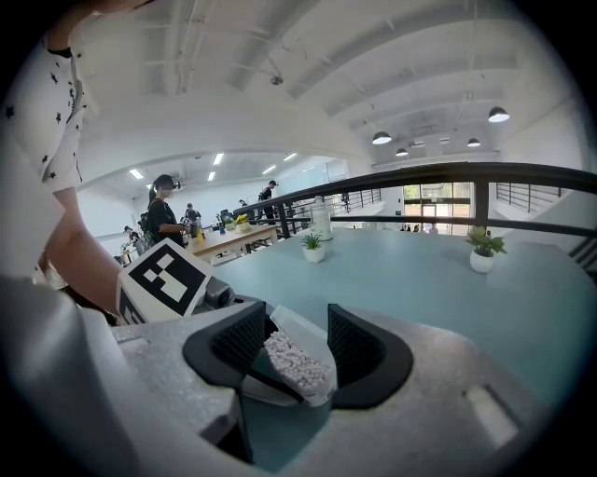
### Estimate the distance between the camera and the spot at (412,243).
Roughly 0.40 meters.

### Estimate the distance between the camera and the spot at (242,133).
Roughly 2.46 meters.

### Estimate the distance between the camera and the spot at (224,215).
Roughly 4.84 meters.

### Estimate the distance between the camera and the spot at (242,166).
Roughly 5.33 meters.

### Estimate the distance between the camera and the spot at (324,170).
Roughly 5.13 meters.

